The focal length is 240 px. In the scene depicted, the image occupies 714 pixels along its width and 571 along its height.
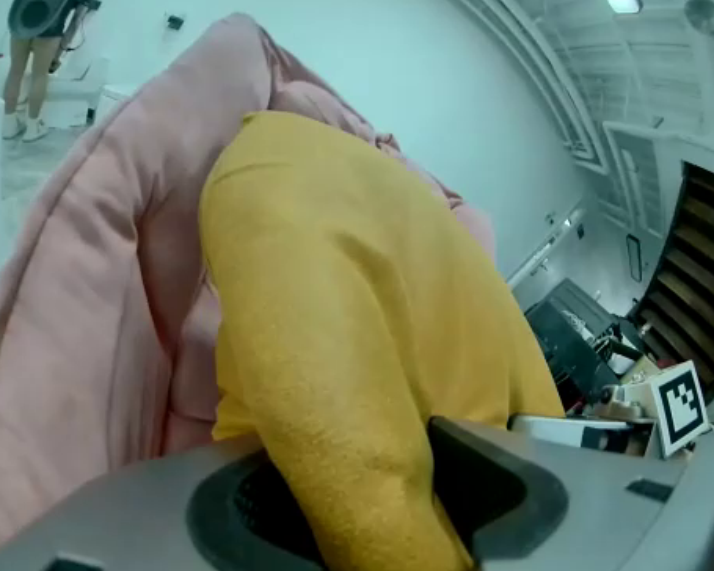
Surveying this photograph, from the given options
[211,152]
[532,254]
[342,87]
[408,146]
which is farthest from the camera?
[532,254]

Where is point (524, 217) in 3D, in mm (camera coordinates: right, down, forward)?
(1928, -829, 2347)

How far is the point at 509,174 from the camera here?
2.077m

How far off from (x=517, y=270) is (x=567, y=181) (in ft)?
4.270

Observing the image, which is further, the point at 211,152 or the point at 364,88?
the point at 364,88

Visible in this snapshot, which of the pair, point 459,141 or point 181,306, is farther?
point 459,141

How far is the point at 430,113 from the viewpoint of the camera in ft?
5.732

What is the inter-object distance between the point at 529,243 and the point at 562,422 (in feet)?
10.531

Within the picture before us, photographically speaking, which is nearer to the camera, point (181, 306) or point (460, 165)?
point (181, 306)

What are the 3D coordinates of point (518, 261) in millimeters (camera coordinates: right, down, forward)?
(2063, -343, 2664)

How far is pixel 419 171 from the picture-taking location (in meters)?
0.415

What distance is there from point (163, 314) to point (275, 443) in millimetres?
228

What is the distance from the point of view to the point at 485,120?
70.24 inches

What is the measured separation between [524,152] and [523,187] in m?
0.374

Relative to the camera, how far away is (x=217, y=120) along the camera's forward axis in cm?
21.1

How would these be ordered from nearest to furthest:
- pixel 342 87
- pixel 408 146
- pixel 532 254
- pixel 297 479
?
pixel 297 479
pixel 342 87
pixel 408 146
pixel 532 254

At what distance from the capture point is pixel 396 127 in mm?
1796

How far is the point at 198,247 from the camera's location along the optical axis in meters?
0.234

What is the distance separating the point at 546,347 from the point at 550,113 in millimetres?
2535

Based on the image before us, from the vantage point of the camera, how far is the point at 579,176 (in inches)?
82.55

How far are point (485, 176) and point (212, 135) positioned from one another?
2517 millimetres

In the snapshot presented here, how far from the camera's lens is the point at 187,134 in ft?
0.604

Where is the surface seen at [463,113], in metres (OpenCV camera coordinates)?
(0.914, -1.549, 1.753)
